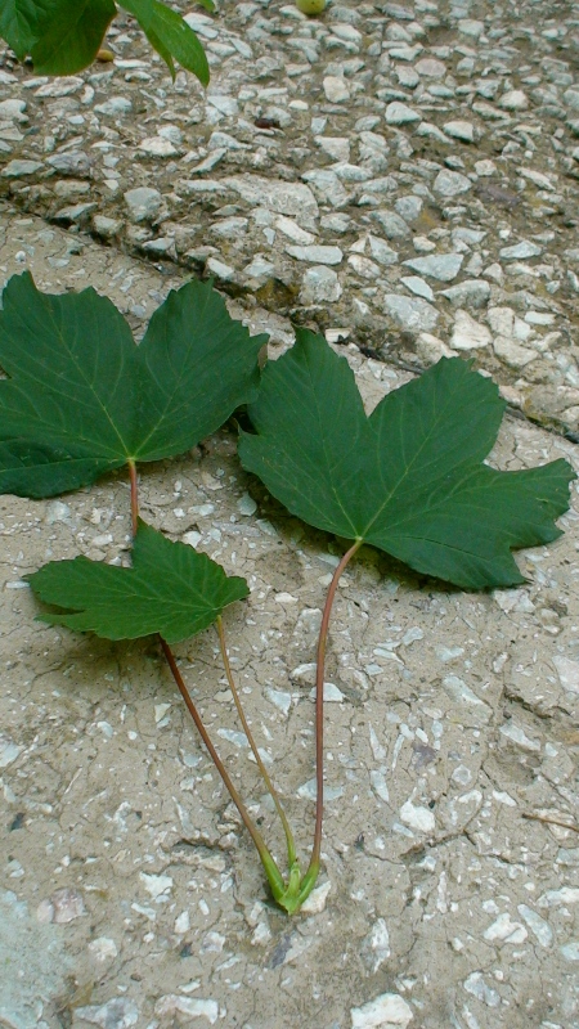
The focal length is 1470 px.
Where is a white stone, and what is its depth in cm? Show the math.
Position in the image: (277, 197)
Opposite edges: (224, 179), (318, 211)
Size in the image = sqrt((318 - 224)^2 + (211 - 179)^2) = 99 px
Real size: about 4.3 cm
Distance = focal length * real size / size in the image = 1470 * 4.3 / 99 = 63.8 cm
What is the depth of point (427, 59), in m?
0.75
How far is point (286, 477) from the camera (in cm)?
48.2
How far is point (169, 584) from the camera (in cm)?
44.0
